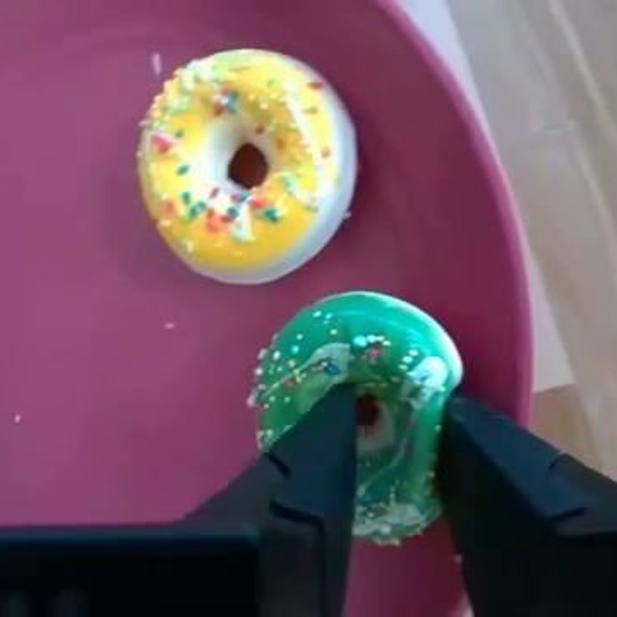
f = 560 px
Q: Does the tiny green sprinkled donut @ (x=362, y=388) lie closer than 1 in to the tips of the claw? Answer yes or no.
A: yes
